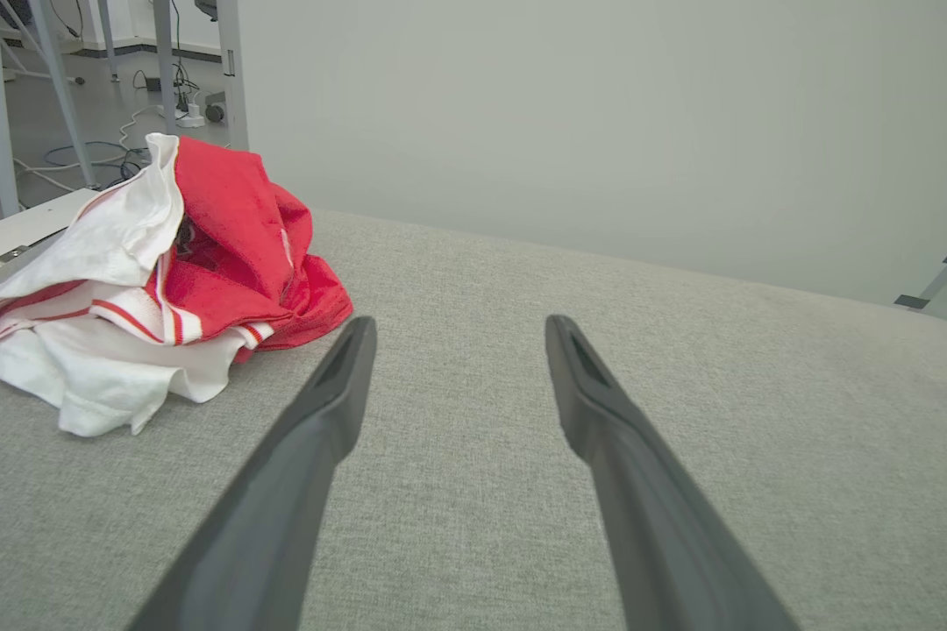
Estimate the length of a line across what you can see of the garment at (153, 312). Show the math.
Real size: about 18.4 cm
Edges: (54, 404), (285, 191)
Size in pixels = sqrt((285 - 54)^2 + (404 - 191)^2) = 314 px
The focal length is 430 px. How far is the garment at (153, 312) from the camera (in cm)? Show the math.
Depth = focal length * real size / size in pixels = 430 * 18.4 / 314 = 25.2 cm
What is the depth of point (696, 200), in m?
0.653
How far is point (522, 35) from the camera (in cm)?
54.9
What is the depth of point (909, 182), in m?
0.610
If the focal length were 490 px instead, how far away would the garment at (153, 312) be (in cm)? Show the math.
Depth = focal length * real size / size in pixels = 490 * 18.4 / 314 = 28.7 cm
